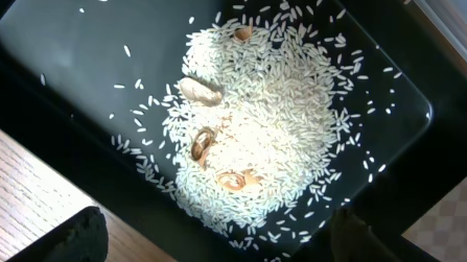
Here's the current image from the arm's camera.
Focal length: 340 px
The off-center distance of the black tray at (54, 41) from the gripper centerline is 3.8 in left.
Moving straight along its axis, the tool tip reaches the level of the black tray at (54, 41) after 4.9 in.
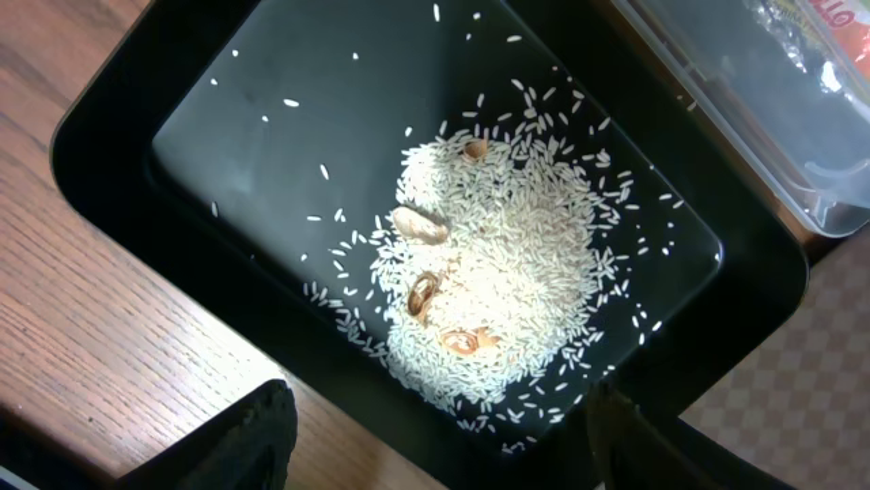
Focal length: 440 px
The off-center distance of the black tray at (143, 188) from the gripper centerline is 5.2 in left.
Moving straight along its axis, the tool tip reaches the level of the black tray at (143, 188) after 4.7 in.
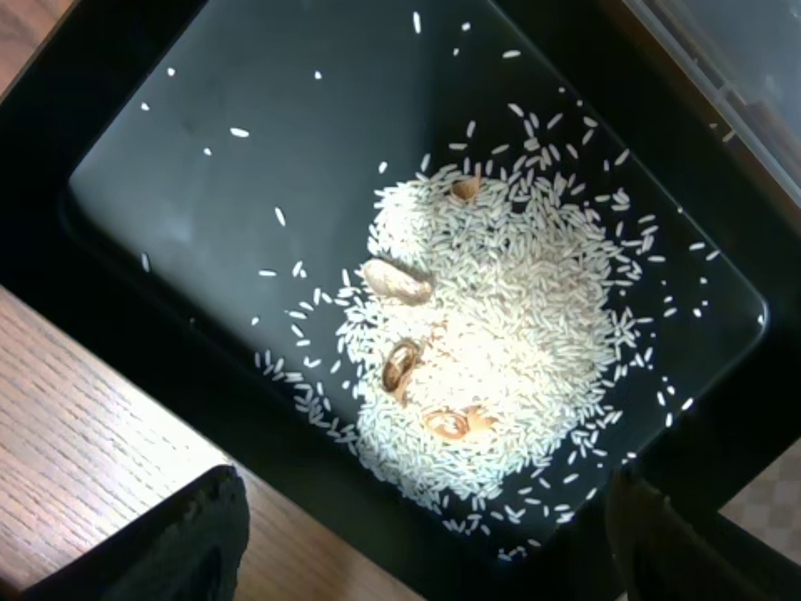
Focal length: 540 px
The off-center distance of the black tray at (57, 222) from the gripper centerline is 5.3 in left.
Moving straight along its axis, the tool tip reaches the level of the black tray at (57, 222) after 4.8 in.
